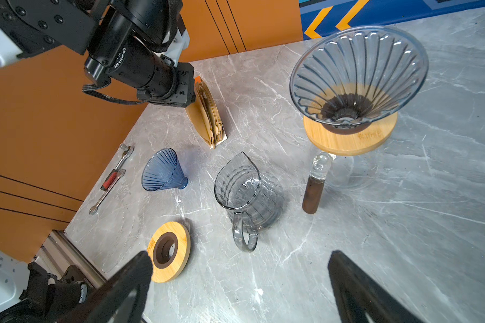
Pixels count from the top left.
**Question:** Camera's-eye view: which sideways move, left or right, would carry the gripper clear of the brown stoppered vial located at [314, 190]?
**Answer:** Left.

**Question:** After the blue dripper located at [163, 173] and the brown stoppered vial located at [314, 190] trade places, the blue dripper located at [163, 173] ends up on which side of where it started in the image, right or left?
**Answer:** Right.

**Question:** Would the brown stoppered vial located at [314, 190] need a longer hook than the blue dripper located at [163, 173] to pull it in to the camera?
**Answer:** No.

